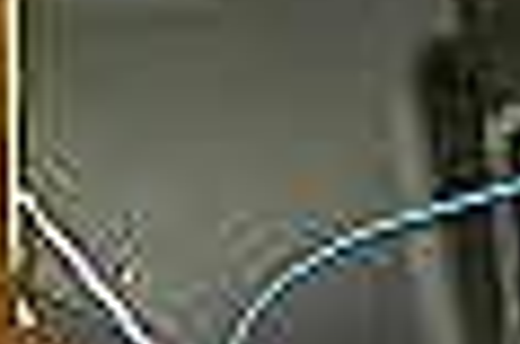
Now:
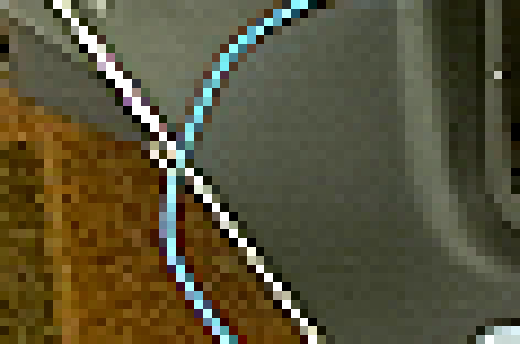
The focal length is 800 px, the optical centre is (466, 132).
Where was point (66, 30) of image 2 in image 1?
[93, 301]
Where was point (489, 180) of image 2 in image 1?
out of view
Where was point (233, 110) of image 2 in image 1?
out of view
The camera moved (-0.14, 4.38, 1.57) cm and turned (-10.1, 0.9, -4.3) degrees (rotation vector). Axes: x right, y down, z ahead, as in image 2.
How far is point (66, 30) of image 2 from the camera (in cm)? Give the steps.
In image 1: (93, 301)
Lens distortion: small
Corrected for the turn = (93, 301) rotated by (10.1, -0.9, 4.3) degrees = (78, 130)
Disparity in y = 130 − 30 = 100 px
Pixels from centre = 130 − 132 = -2 px
Depth = (focal length × move down − pixels from centre × move ahead) / disparity = (800 × 4.38 − (-2) × 1.57) / 100 = (3504 − (-3.14)) / 100 = 3507.14 / 100 = 35.1 cm
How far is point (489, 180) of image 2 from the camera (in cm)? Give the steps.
In image 1: out of view, so can't triangulate
Depth by eye ≈ 37.7 cm
